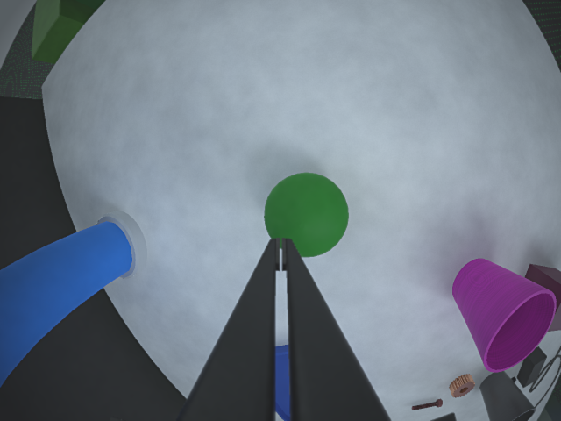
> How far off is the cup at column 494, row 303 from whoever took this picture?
13 centimeters
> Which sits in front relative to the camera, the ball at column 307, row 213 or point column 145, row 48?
the ball at column 307, row 213
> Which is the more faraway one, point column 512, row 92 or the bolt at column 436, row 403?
the bolt at column 436, row 403
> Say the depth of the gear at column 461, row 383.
21 centimeters
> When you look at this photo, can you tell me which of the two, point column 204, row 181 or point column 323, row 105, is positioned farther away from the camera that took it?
point column 204, row 181
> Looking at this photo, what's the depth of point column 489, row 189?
18 centimeters
